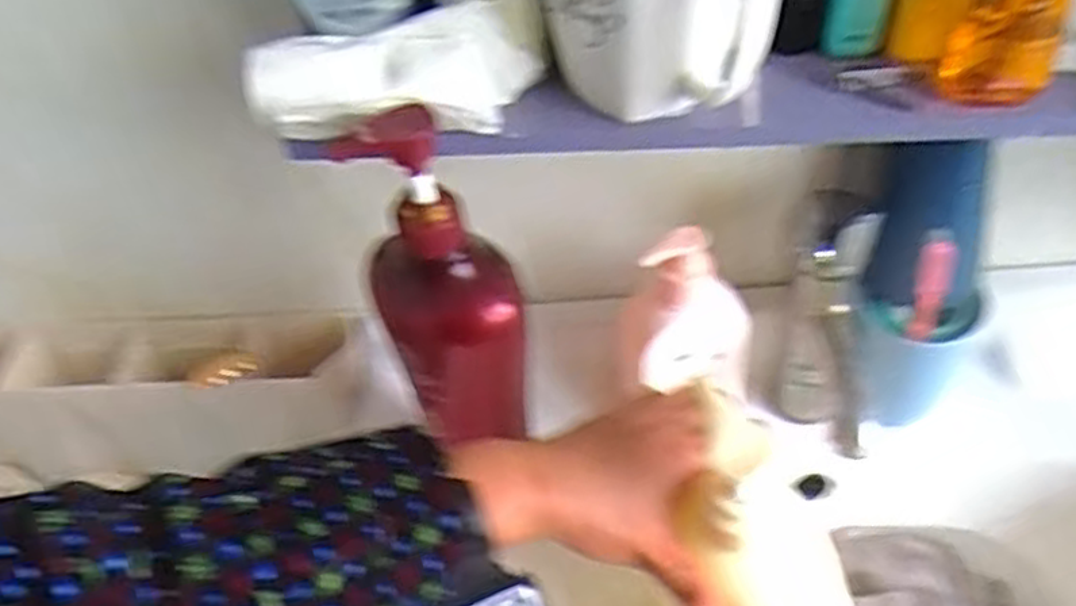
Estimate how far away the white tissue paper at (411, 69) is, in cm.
42.1
